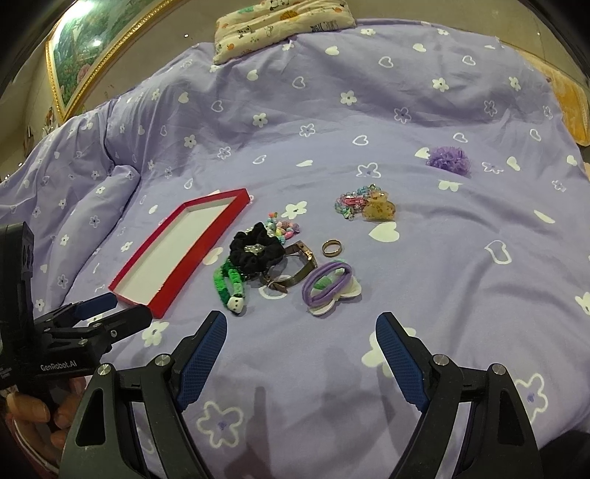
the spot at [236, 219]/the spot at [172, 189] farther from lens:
spot at [172, 189]
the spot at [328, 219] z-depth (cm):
31.5
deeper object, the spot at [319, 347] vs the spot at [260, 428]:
spot at [319, 347]
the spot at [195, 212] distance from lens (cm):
51.5
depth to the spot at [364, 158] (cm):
40.5
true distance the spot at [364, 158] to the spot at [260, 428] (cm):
44.6
